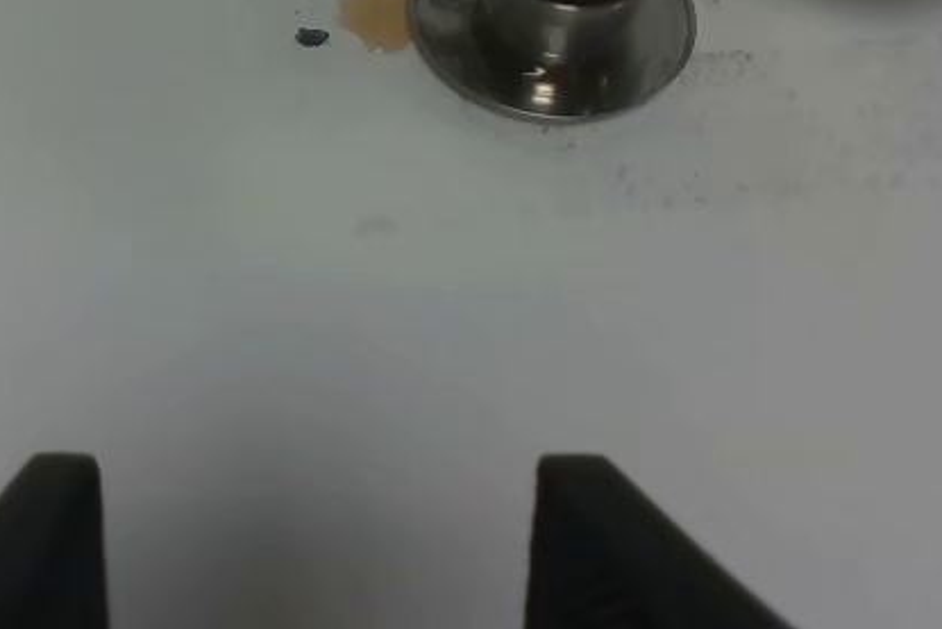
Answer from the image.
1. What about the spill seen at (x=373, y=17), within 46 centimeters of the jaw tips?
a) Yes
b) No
a
